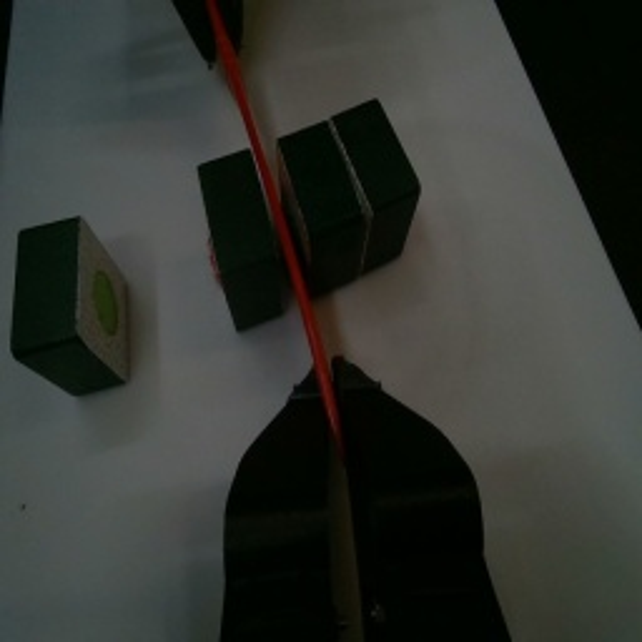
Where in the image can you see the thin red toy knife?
(274, 191)

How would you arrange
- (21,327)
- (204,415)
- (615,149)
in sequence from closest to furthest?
(21,327) < (204,415) < (615,149)

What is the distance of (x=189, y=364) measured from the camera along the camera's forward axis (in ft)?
0.447

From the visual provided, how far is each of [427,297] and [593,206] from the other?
0.078m

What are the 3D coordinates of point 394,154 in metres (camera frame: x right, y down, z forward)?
(0.023, -0.041, 0.122)

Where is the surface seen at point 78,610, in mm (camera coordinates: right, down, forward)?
(-73, 64, 116)

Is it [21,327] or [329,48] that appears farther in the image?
[329,48]

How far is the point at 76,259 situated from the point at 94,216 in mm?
46

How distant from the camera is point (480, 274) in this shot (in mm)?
147

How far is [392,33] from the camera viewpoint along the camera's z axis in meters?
0.177

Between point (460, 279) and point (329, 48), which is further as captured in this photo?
point (329, 48)

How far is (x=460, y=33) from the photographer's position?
178 mm

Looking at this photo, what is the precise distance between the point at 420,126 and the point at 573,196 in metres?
0.066

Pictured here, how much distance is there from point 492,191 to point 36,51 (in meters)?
0.203

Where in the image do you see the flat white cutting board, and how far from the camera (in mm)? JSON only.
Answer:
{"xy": [151, 502], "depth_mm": 124}

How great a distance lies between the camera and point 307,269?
5.10 inches

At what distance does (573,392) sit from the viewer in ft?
0.447

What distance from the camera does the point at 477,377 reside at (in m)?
0.137

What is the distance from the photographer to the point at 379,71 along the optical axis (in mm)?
172
